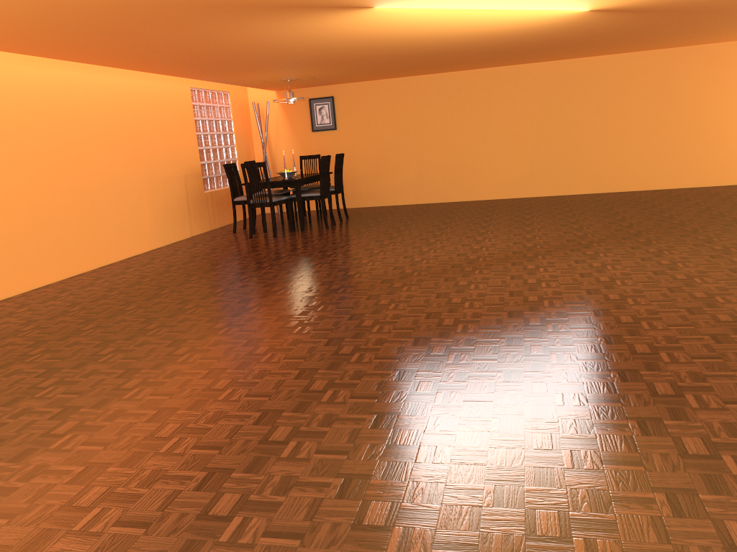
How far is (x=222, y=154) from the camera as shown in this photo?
834 cm

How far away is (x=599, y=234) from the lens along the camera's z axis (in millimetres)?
5309

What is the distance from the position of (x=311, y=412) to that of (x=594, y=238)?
3.62m

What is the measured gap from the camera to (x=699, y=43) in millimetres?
7530

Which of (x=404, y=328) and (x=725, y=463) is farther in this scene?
(x=404, y=328)

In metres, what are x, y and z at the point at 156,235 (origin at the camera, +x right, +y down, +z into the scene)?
(-2.24, -0.43, 6.75)

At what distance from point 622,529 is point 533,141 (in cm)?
746

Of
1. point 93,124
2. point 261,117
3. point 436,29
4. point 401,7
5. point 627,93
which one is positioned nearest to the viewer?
point 401,7

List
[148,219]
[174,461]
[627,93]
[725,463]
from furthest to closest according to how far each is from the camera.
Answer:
1. [627,93]
2. [148,219]
3. [174,461]
4. [725,463]

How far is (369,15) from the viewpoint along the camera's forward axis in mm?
4122

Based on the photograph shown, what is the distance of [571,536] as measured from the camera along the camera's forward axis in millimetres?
1467

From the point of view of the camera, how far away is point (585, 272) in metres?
4.01

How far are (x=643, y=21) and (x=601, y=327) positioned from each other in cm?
365

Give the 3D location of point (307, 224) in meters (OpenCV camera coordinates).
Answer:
(-0.73, -0.62, 7.66)

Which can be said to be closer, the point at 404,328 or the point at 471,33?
the point at 404,328

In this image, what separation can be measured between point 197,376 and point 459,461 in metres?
1.34

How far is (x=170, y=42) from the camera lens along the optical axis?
4460 millimetres

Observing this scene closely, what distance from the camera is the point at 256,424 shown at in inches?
87.0

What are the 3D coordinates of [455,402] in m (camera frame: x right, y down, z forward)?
(0.31, 0.45, 2.25)

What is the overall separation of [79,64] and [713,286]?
5.31 meters

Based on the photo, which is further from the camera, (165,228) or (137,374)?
(165,228)

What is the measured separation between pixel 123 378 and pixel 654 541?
2.20 m

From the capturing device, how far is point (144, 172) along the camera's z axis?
6564 millimetres
